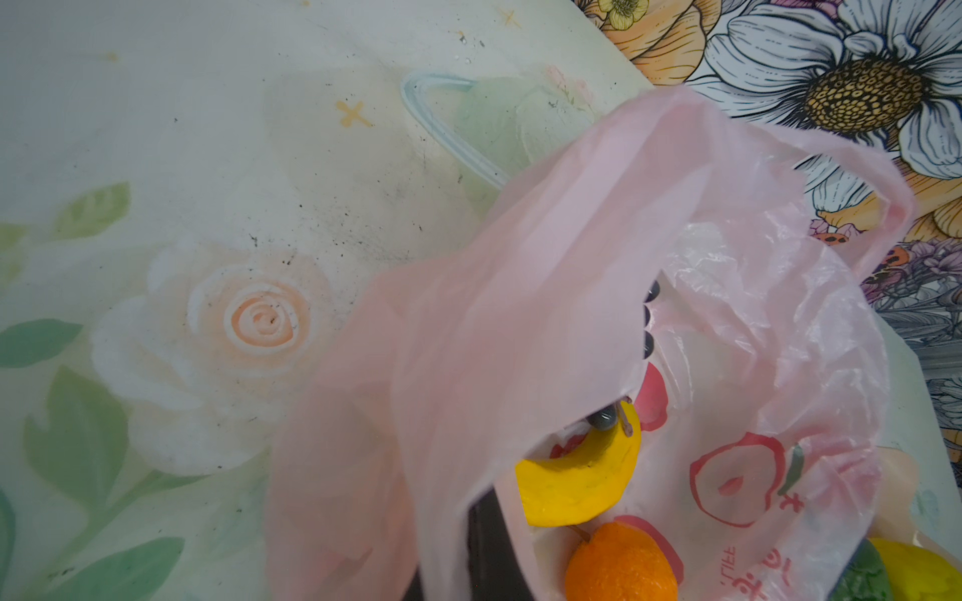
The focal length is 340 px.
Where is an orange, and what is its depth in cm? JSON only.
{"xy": [619, 568], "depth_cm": 16.5}
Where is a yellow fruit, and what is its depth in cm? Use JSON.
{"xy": [572, 487], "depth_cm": 17.8}
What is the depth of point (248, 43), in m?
0.200
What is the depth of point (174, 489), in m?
0.131
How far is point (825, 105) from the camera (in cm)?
40.2
